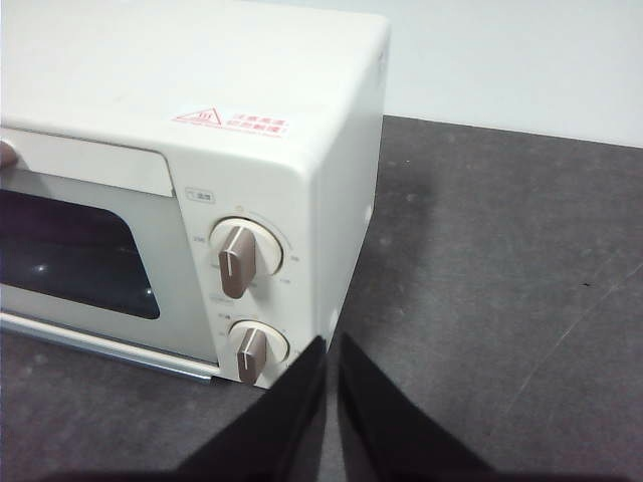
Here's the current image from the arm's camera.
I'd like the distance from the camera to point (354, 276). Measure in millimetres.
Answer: 417mm.
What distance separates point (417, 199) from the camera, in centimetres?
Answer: 51cm.
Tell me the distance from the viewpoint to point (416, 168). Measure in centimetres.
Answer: 56cm.
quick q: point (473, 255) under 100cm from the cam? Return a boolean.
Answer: True
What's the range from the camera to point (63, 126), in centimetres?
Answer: 20cm.
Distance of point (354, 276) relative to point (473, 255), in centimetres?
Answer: 12cm.
